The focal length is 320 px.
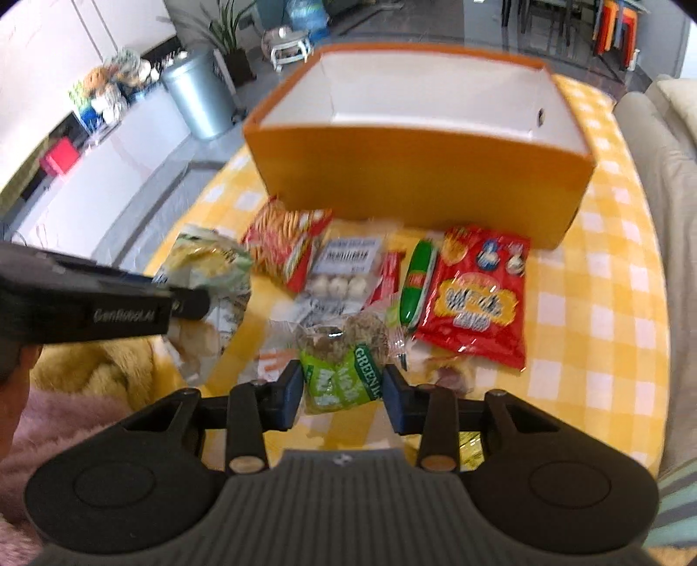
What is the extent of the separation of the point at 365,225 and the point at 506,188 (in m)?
0.14

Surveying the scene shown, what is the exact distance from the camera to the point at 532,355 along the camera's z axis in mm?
228

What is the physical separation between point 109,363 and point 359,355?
268 mm

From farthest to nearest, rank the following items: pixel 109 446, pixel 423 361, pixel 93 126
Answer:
pixel 93 126
pixel 423 361
pixel 109 446

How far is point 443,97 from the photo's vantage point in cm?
36.1

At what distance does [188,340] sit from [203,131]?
56.21 inches

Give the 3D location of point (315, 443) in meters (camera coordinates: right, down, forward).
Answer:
(-0.022, 0.112, 0.228)

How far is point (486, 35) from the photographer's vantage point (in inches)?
65.03

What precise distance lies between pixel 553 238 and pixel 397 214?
15.1 cm

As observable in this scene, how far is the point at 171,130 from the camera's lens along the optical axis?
1250 millimetres

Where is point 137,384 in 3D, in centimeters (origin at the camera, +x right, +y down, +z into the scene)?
(-19.7, 8.6, 25.7)

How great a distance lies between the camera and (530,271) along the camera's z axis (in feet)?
0.87

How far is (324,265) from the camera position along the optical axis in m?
0.28

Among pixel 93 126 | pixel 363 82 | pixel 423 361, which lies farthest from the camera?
pixel 93 126

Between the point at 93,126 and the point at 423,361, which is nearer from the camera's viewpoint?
the point at 423,361

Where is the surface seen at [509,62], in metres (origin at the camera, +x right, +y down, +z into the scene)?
(0.199, -0.279, 0.282)

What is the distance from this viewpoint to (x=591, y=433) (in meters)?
0.18

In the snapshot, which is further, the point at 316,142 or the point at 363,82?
the point at 363,82

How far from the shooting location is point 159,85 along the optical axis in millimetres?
1119

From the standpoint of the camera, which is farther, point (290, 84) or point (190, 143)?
point (190, 143)

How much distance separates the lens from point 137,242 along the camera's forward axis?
1022 mm

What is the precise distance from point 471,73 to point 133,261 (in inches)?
44.45

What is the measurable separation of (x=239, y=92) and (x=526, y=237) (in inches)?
71.76
